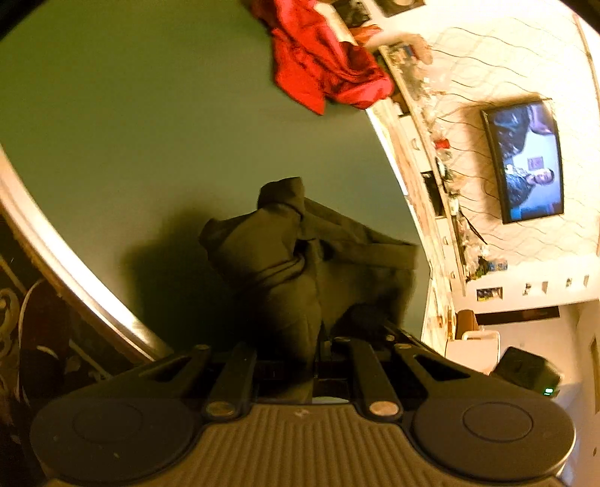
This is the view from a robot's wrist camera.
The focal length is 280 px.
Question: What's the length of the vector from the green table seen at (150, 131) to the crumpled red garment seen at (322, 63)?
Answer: ~0.297 m

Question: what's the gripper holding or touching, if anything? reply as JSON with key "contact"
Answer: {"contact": "dark cloth"}

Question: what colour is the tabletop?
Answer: The tabletop is dark green.

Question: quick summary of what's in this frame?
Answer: A wrist-camera view of a tabletop with a dark piece of cloth at the gripper and a red cloth further back, in a room with a TV on the wall.

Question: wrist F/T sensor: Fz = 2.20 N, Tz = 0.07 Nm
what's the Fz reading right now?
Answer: Fz reads 2.20 N.

